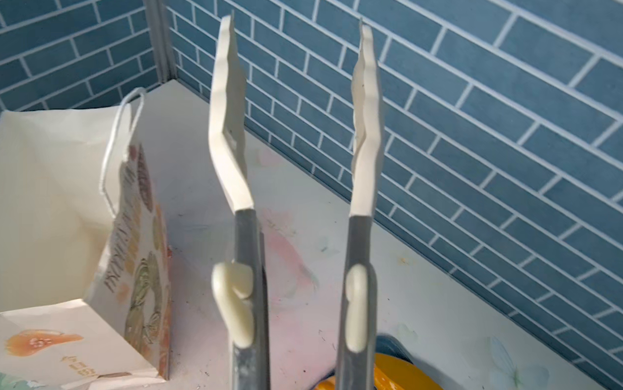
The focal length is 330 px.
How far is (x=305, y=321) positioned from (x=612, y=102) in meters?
0.45

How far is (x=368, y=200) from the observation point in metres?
0.10

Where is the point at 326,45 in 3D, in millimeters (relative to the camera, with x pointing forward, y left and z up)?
(558, -22, 217)

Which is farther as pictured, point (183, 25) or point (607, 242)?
point (183, 25)

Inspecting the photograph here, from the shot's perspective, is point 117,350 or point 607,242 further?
point 607,242

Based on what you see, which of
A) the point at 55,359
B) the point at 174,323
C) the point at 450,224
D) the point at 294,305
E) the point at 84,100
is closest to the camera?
the point at 55,359

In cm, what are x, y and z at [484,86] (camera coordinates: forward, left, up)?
(45.1, -21.7, 12.5)

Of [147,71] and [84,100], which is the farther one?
[147,71]

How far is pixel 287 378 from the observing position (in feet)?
1.52

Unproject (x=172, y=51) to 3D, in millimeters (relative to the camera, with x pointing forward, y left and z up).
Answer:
(808, 328, 310)

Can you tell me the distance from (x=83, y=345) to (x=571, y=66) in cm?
55.5

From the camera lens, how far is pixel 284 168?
0.71 m

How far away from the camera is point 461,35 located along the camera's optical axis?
43.9 cm

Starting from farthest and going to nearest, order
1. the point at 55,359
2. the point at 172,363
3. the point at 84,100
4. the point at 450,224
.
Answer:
the point at 84,100 → the point at 450,224 → the point at 172,363 → the point at 55,359

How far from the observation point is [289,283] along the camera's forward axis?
55.7 centimetres

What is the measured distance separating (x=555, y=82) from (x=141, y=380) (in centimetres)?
60.2

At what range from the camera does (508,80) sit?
1.420 feet

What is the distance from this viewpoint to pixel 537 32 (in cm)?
39.4

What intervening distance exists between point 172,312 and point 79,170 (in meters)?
0.23

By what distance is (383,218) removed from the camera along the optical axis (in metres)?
0.69

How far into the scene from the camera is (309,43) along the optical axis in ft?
1.88

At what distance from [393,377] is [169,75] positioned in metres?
0.79

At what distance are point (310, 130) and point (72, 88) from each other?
1.605ft
